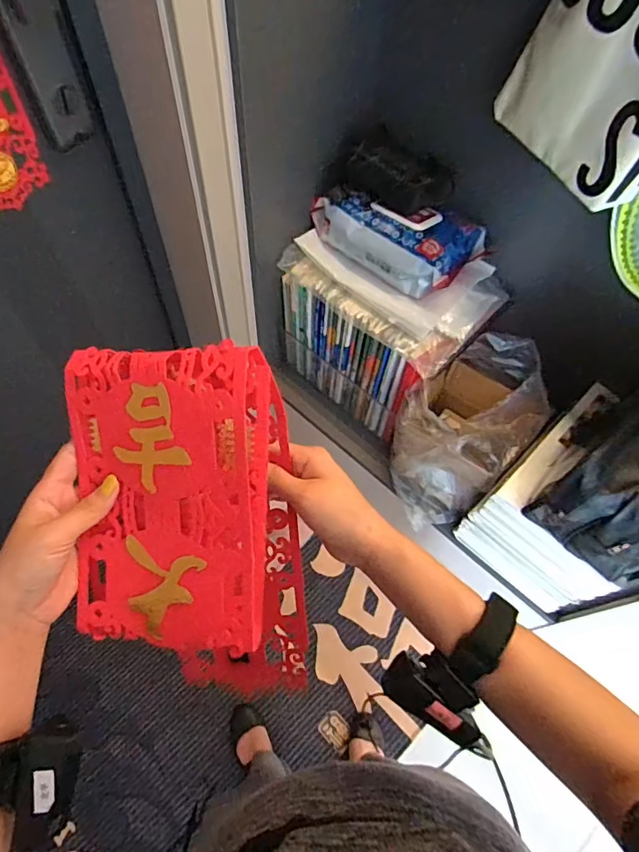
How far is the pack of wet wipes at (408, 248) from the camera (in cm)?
85.9
